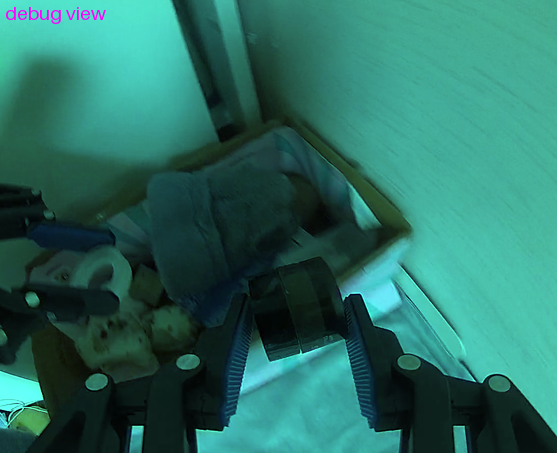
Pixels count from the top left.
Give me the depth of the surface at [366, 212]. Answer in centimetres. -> 23.9 centimetres
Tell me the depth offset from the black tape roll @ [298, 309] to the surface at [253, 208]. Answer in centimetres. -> 12.6 centimetres
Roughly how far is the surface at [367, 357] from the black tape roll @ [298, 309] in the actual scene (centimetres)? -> 3.6 centimetres
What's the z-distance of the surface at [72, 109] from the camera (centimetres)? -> 24.6 centimetres
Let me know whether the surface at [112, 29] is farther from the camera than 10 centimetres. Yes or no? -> yes
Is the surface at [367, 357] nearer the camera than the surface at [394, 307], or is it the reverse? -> the surface at [367, 357]
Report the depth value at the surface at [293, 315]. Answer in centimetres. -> 11.1 centimetres
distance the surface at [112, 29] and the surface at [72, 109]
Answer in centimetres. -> 9.0 centimetres
